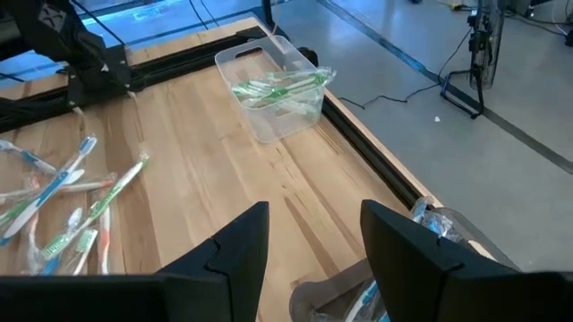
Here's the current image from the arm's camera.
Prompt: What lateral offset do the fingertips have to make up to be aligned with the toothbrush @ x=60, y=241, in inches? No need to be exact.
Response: left: 12 in

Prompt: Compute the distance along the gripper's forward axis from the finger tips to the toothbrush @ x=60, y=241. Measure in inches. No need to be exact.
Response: 9 in

